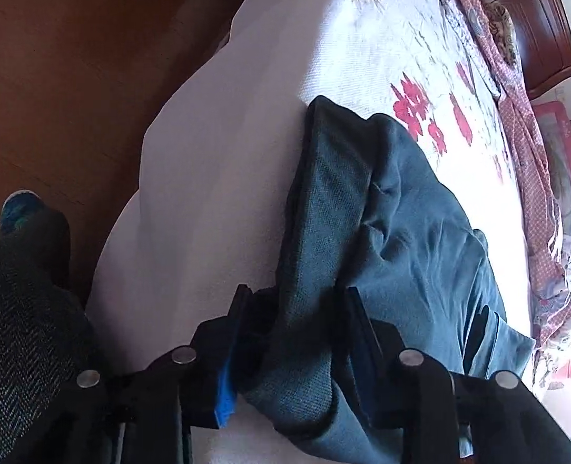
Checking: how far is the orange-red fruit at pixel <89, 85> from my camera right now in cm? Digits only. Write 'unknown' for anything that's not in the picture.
unknown
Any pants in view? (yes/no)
Yes
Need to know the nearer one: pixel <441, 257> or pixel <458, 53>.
pixel <441, 257>
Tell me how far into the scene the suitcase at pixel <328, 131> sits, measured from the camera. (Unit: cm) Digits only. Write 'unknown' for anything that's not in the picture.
unknown
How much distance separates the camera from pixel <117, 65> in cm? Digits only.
58.7
